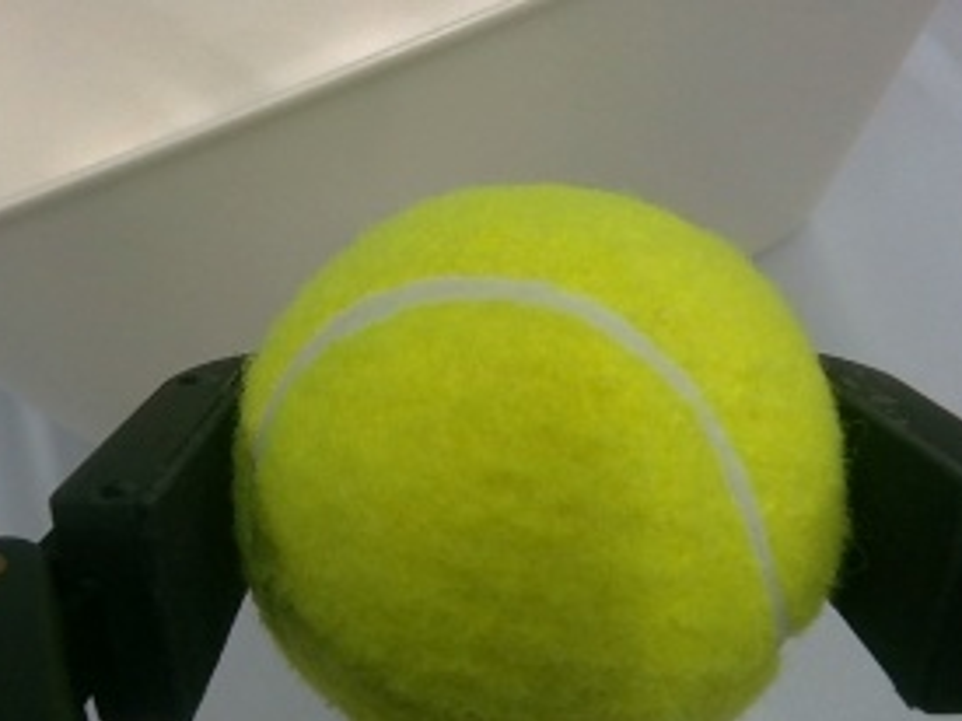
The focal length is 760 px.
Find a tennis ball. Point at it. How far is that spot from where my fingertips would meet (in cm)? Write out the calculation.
Where the fingertips would meet: pixel (527, 463), depth ~ 11.2 cm
Tennis ball: pixel (540, 477), depth ~ 6.8 cm
Forward = object depth - fingertip depth = 6.8 - 11.2 = -4.4 cm
Right of the fingertips ~ -0.2 cm
Down from the fingertips ~ -0.1 cm
Total distance = sqrt(forward**2 + right**2 + down**2) = sqrt((-4.4)**2 + (-0.2)**2 + (-0.1)**2) = 4.4 cm
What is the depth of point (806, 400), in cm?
7.8
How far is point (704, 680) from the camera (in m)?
0.071
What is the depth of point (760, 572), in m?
0.071
